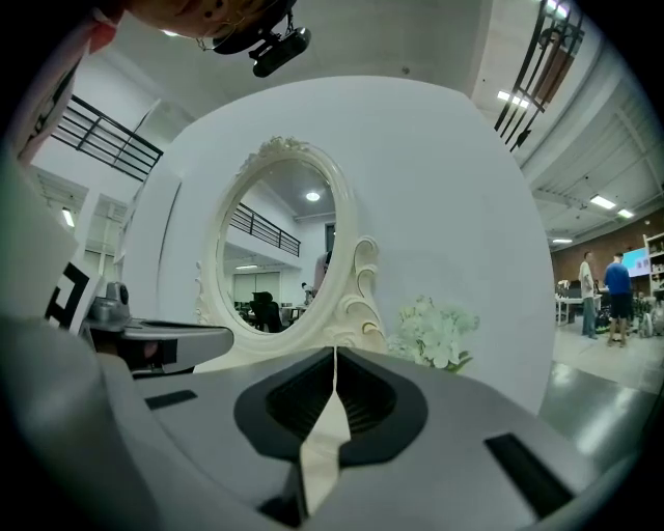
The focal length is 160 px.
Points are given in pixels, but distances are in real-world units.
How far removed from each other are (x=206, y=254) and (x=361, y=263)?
1.789 ft

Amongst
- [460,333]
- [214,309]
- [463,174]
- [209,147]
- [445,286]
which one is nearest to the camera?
[460,333]

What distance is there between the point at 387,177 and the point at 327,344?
454mm

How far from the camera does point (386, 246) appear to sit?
1.162ft

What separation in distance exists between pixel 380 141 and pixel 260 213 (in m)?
0.465

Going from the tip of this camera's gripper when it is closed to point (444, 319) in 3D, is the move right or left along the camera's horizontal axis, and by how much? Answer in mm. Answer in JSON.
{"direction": "right", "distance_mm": 157}

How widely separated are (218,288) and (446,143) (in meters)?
0.913

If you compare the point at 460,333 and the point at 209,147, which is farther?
the point at 209,147

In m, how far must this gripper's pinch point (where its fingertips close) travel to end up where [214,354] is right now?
0.110

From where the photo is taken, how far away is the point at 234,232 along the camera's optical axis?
51.5 centimetres

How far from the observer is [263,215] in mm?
492

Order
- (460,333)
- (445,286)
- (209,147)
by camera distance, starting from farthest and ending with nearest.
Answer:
(209,147)
(445,286)
(460,333)

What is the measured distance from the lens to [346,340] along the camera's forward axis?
0.301 meters

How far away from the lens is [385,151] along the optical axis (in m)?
0.405

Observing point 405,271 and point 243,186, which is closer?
point 405,271

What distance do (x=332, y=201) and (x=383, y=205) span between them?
0.442 ft

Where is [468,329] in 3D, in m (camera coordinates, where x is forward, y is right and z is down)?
(0.191, 0.209, 0.097)

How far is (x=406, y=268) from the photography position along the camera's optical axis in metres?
0.336

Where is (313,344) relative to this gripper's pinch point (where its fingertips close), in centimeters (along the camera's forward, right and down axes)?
(23.0, -4.1, 12.5)

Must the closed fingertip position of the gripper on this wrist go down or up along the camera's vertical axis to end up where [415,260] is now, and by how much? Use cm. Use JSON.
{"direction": "up", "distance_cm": 6.8}

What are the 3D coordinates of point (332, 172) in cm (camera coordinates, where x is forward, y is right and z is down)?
(39.5, -0.6, -26.3)

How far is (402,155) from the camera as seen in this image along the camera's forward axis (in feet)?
1.288

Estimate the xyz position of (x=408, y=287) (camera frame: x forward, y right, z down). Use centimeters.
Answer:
(32.6, 16.3, 4.5)

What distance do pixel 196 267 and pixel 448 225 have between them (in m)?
0.829

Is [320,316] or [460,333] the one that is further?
[320,316]

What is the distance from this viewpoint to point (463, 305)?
0.295 metres

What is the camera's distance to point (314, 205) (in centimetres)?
42.7
